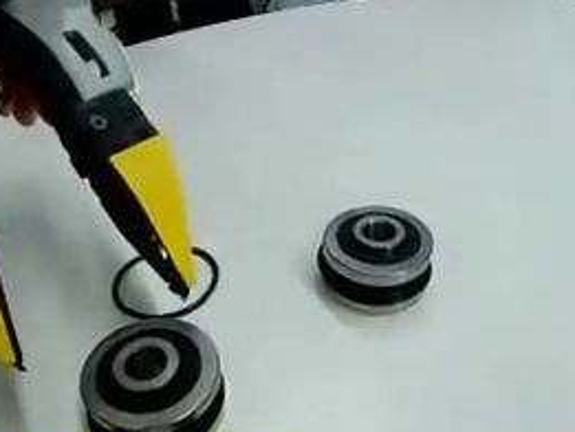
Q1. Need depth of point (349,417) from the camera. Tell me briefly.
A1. 12.9 cm or so.

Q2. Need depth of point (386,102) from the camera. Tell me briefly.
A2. 33.0 cm or so.

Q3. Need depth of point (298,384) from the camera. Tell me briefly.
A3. 14.0 cm or so.

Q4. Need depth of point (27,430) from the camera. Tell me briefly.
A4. 12.1 cm or so.

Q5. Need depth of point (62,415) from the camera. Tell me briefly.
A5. 12.7 cm or so.

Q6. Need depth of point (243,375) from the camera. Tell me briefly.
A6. 14.4 cm or so.

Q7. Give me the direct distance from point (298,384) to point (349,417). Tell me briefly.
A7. That's roughly 2.0 cm.

